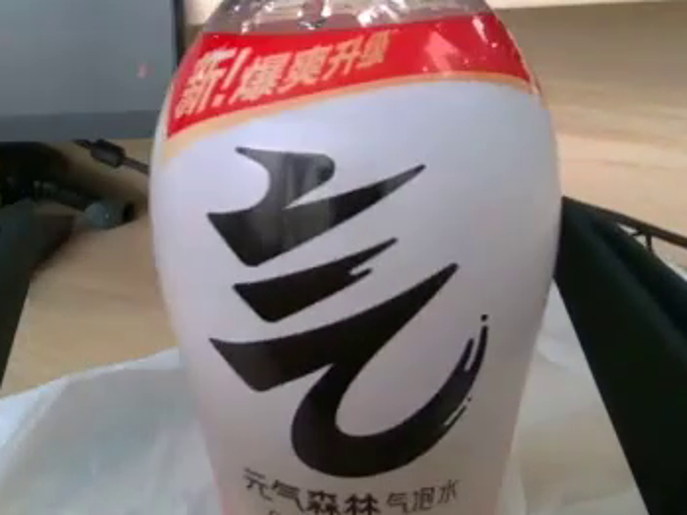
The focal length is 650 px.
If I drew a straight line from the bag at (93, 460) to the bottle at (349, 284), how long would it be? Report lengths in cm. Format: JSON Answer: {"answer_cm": 11.9}
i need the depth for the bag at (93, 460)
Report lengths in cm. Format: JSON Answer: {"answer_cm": 16.9}
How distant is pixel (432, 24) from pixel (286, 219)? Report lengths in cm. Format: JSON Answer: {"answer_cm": 3.3}
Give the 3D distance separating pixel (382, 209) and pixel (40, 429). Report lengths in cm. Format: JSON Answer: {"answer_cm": 11.6}
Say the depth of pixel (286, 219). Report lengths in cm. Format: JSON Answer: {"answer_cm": 8.5}
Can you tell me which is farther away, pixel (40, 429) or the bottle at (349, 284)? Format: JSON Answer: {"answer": "pixel (40, 429)"}
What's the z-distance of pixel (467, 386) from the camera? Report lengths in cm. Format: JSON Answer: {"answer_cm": 9.9}
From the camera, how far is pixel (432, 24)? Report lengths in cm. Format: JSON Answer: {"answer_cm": 8.9}
